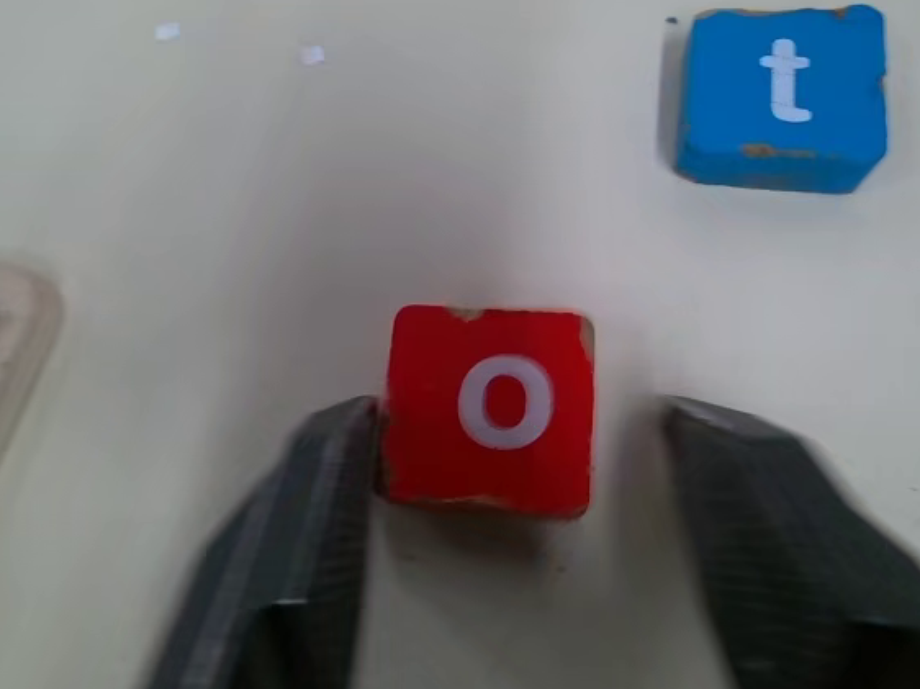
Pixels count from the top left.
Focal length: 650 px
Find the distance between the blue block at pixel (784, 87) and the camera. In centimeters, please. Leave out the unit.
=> 10.8
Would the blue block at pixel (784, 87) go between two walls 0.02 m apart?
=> nope
